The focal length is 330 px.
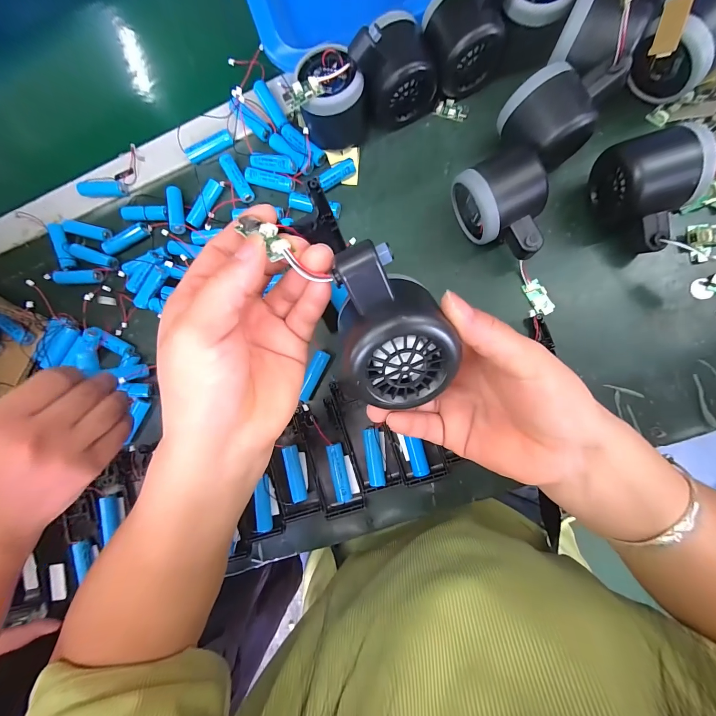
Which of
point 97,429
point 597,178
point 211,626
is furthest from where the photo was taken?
point 211,626

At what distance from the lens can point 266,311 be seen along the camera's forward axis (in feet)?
0.586

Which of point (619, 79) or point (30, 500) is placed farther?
point (619, 79)

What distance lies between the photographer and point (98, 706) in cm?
17.3

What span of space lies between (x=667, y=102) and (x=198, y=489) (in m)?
0.445

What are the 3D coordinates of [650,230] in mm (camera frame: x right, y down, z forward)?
(222, -97, 248)

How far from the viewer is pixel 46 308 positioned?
32.5 centimetres

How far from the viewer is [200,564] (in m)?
0.205

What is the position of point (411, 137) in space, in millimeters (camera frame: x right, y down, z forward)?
(50, -208, 307)

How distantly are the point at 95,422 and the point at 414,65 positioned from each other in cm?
36.3

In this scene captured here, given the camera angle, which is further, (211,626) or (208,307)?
(211,626)

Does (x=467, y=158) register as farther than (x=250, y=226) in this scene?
Yes

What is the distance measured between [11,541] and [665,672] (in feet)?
1.132

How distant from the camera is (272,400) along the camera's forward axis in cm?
16.6

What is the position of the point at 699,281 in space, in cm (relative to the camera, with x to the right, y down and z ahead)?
(27.7, -6.2, 26.4)

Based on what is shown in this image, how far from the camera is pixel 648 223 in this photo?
248 mm

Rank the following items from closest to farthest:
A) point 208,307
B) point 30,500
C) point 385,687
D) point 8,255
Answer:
point 208,307
point 385,687
point 30,500
point 8,255

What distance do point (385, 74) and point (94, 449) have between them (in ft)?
1.166

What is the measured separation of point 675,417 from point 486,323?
0.232 metres

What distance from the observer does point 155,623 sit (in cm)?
20.8

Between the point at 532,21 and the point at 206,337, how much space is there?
1.115ft

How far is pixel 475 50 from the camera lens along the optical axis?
26.0 centimetres

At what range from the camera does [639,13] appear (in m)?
0.231
